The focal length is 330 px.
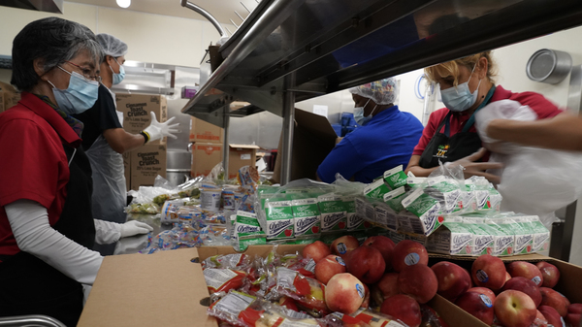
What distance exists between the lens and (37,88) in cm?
155

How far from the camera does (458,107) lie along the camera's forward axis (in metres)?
1.90

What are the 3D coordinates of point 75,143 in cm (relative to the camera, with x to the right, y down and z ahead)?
(-97, -9, 147)

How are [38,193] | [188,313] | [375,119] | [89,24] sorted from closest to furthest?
[188,313] < [38,193] < [375,119] < [89,24]

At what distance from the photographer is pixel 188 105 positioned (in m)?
2.70

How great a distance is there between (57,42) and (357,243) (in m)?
1.58

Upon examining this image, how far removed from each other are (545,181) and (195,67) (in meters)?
6.36

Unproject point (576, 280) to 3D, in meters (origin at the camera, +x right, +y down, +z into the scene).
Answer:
(0.88, 0.36, 1.01)

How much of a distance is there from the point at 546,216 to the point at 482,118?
1.04 metres

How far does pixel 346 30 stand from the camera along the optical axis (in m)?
1.01

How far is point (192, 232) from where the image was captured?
1.68 m

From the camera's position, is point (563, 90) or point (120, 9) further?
point (120, 9)

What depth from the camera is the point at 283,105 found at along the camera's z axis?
1.88m

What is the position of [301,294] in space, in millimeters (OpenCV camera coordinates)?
(27, 341, 856)

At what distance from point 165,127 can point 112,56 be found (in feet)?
2.51

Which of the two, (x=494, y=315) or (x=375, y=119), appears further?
(x=375, y=119)

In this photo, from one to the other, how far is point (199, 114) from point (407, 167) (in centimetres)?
208

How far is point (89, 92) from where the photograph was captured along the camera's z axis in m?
1.72

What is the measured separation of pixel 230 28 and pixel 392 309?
284 inches

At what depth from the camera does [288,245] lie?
1129 millimetres

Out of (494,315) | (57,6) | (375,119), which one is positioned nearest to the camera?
(494,315)

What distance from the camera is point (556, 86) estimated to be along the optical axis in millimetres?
3156
